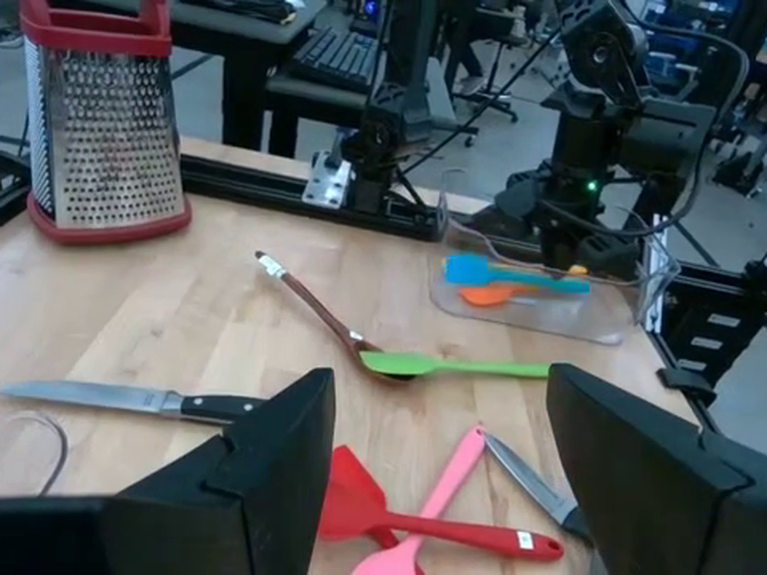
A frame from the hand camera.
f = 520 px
Horizontal and vertical move so the jaws point at the handle at (518, 543) in m? Digits only. Positive means right and down.
[0.074, 0.216]
How far to the side of the end effector does the light green spoon at (397, 364) lie in m? Digits only. Positive means right.
-0.005
Are the gripper fingertips closer than 0.2 metres to the brown spoon at (350, 341)?
nope
If the end effector travels 0.3 metres straight along where it's pointed, does it stop short of the handle at (518, 543)?
nope
how far do I still have to push forward to be even with the light green spoon at (397, 364)
In m, please. Digits only.
0.307
